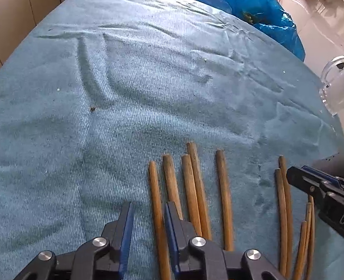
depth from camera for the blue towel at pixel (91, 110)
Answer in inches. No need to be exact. The blue towel at pixel (91, 110) sits about 6 in away.
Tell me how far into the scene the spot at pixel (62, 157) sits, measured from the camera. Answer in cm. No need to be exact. About 12 cm.
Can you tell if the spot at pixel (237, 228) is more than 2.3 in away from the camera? Yes
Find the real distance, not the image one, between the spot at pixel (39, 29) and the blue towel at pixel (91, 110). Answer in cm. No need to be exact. Around 17 cm, point to point.
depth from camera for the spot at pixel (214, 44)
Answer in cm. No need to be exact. Roughly 24 cm from the viewpoint.
